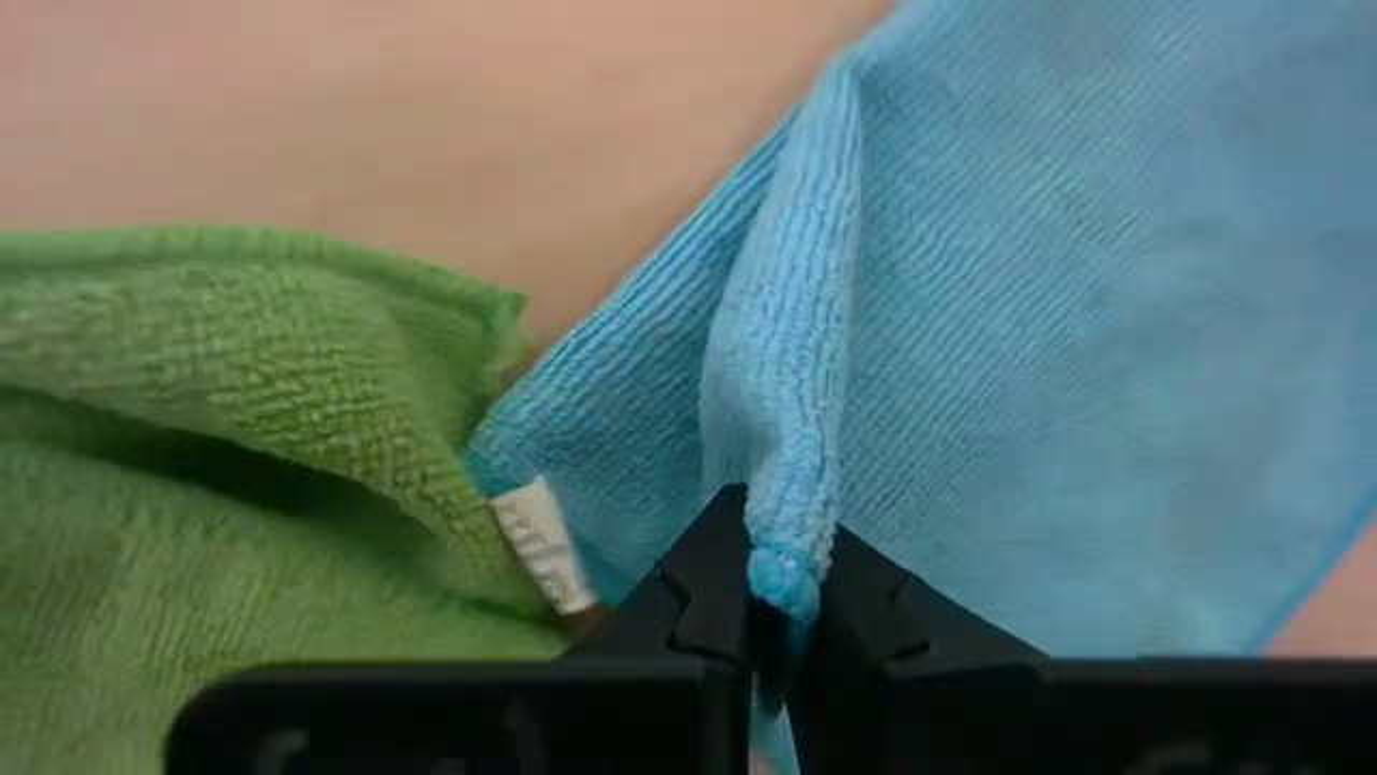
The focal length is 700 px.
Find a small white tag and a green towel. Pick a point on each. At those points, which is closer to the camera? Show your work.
Small white tag: at (528, 506), depth ~ 11.1 cm
Green towel: at (250, 369), depth ~ 8.9 cm
Comparison: 8.9 < 11.1
Closer: green towel
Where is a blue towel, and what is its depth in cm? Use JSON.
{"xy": [997, 326], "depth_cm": 13.4}
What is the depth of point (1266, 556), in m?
0.153
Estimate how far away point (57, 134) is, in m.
0.108
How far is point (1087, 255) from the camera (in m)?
0.137
